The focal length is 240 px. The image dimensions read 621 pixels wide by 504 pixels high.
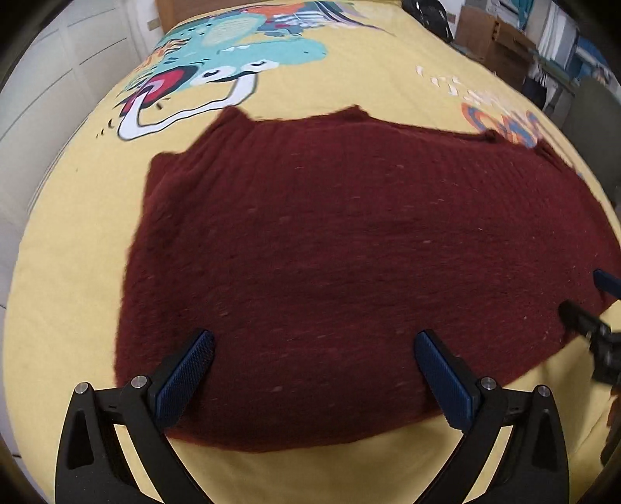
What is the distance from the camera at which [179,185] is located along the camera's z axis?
14.2cm

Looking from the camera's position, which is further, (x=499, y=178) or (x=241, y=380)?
(x=499, y=178)

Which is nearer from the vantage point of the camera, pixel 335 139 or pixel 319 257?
pixel 319 257

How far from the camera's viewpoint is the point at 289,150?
0.517ft

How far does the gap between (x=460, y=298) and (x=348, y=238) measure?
74 mm

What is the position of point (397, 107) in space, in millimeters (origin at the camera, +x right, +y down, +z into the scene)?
(99, -183, 229)

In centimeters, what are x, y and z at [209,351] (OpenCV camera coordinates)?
(-5.0, 4.2, 10.2)

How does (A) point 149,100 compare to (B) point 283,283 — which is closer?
(B) point 283,283

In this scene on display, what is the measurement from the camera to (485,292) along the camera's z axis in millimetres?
119

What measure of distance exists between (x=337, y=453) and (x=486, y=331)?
4.37 inches

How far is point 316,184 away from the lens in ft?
0.472

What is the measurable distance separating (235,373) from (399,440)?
3.90 inches

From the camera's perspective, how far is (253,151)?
0.159 m

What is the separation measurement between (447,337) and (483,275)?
0.049m

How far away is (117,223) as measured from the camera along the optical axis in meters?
0.175

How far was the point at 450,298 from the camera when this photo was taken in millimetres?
118

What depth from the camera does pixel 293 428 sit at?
9.4 centimetres

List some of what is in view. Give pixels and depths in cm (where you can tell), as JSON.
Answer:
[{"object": "dark red knitted garment", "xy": [349, 252], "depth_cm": 12.7}, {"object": "yellow bedspread", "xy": [70, 271]}]
